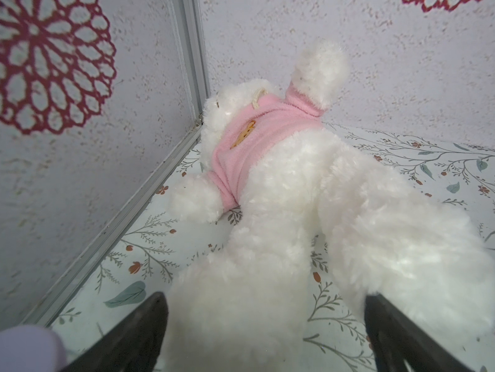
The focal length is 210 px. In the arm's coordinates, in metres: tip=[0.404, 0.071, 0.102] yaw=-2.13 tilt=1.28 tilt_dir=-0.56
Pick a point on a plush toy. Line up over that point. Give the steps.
Plush toy: pixel (305, 185)
Spot straight below the gripper: (269, 308)
Offset right in the picture ~ 0.027 m
Offset up in the picture ~ 0.079 m
Picture right, in the arm's axes = (cos(yaw), sin(yaw)) = (cos(-2.13), sin(-2.13)) = (-0.531, -0.848)
Picture up, in the arm's axes = (-sin(yaw), cos(yaw)) = (0.848, -0.531)
Move = offset right * picture right + offset up * picture up = 0.027 * (-0.531, -0.848) + 0.079 * (0.848, -0.531) = (0.053, -0.065) m
Target = tip + move = (0.404, 0.071) + (0.053, -0.065) = (0.457, 0.006) m
Length of the move = sqrt(0.053**2 + (-0.065)**2) = 0.084 m
Lined up before moving (within 0.02 m)? 0.084 >= 0.02, so no
